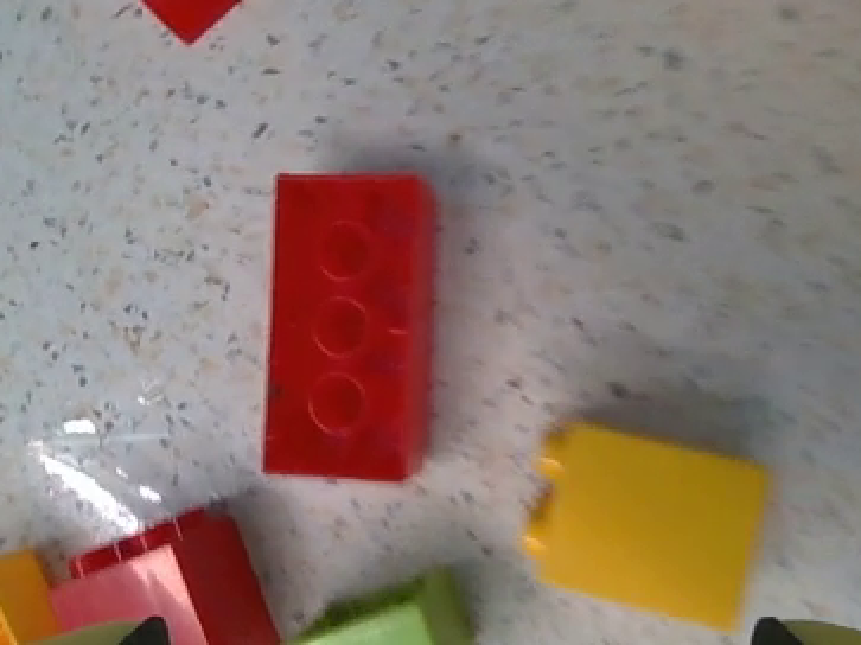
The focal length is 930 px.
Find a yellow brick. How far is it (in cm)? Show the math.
Location: (643, 525)
Edge pixels: (542, 500), (752, 549)
Size in the image = sqrt((752 - 542)^2 + (549 - 500)^2) = 216 px
Actual size: about 3.9 cm
Distance from the camera = focal length * actual size / size in the image = 930 * 3.9 / 216 = 16.8 cm
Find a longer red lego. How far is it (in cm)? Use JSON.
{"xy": [186, 572], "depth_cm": 19.0}
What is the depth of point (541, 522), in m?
0.180
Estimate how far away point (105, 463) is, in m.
0.226
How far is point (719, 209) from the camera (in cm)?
20.3
